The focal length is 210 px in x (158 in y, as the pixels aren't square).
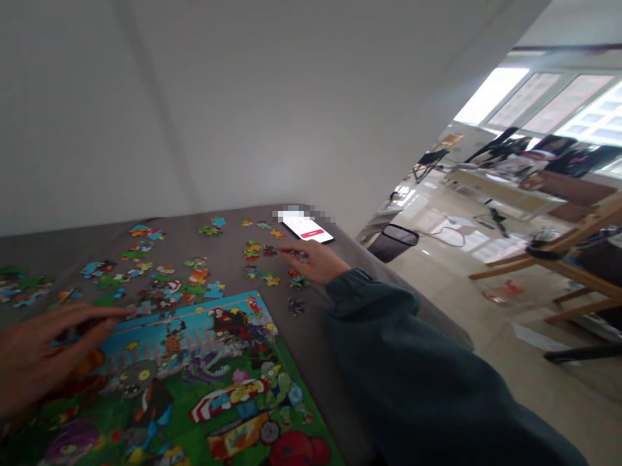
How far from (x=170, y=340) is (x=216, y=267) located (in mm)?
145

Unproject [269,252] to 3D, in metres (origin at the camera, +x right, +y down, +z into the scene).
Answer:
(-0.083, 0.052, 0.396)

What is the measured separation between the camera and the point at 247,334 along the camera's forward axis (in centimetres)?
26.2

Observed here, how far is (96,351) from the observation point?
0.633 ft

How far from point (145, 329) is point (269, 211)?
1.303 feet

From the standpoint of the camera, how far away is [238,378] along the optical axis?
0.717 feet

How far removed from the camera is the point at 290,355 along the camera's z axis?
25.9cm

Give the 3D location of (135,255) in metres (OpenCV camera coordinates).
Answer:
(-0.293, 0.050, 0.303)

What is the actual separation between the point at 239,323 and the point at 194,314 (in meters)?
0.064

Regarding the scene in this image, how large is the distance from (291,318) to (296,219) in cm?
29.6

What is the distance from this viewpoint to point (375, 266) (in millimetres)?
465

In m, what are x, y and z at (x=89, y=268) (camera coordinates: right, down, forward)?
(-0.329, 0.071, 0.259)

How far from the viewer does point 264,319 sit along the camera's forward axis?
11.33 inches

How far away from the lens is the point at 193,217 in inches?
16.64

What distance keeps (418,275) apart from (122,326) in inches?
77.07

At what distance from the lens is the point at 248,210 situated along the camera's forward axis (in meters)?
0.518

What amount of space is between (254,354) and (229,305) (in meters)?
0.086

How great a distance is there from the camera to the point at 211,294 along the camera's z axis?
0.964 ft
